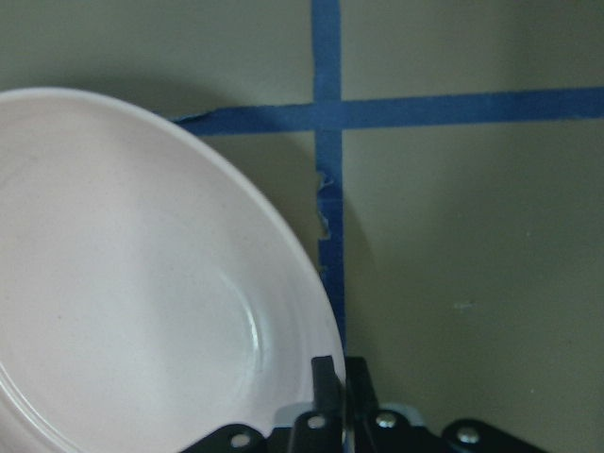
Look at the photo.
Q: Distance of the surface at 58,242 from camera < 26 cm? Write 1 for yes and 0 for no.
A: 1
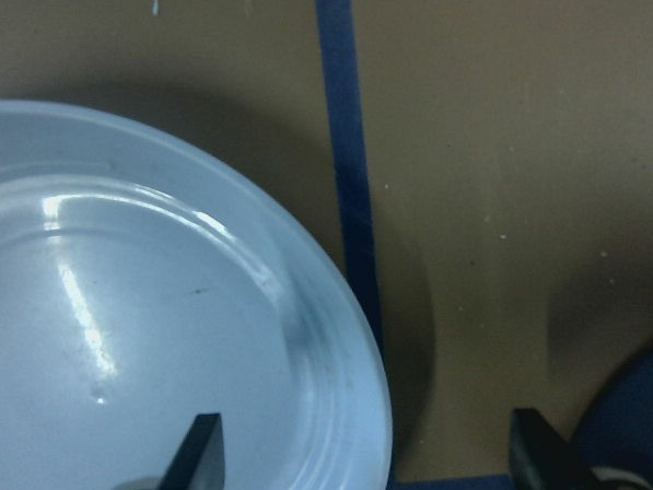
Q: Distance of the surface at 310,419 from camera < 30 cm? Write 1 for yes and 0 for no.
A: 1
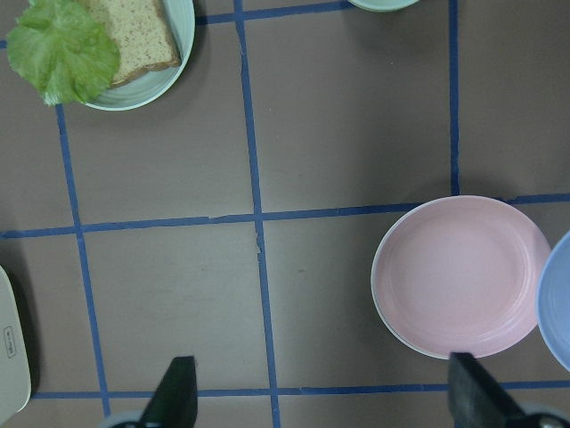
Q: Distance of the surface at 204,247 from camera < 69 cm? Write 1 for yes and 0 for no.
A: 1
